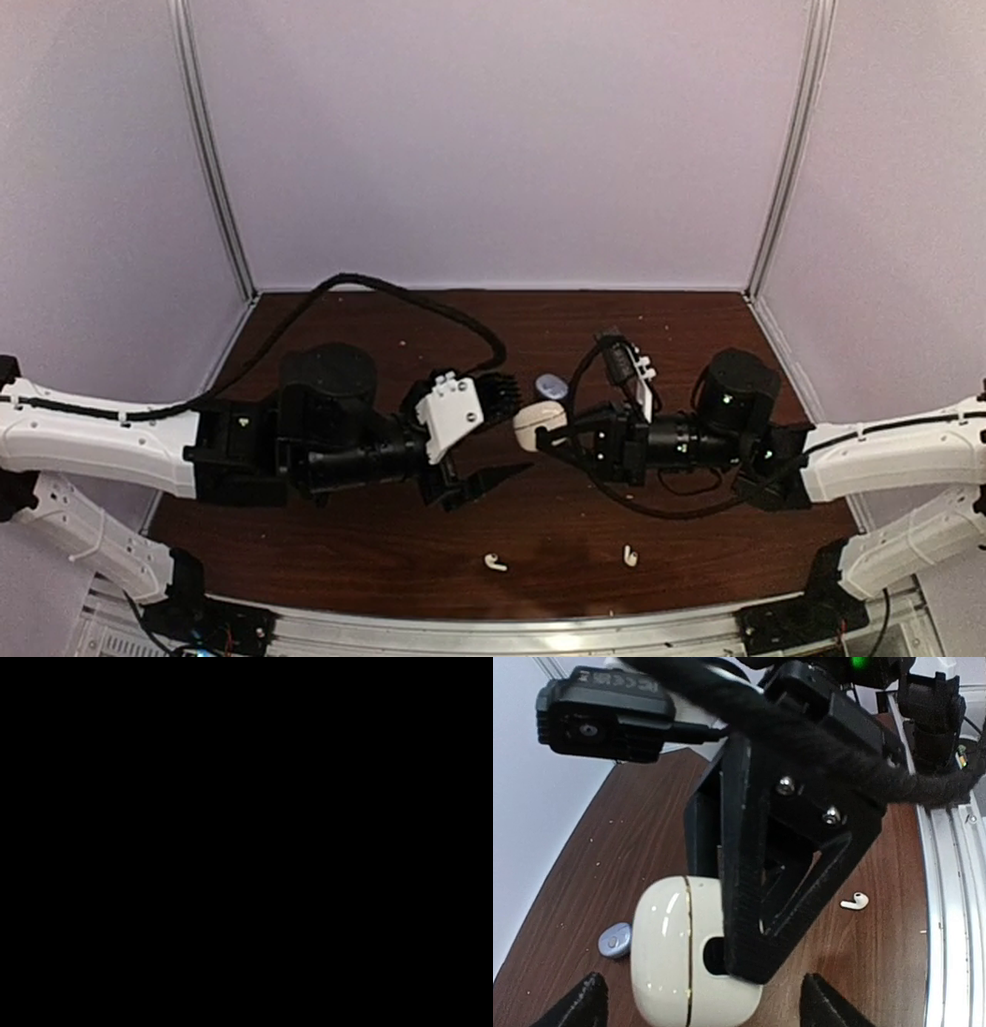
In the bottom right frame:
Quick one: fingertip distance to the white charging case at pixel (684, 954)? (Unit: millimetres) -> Approximately 18 mm.
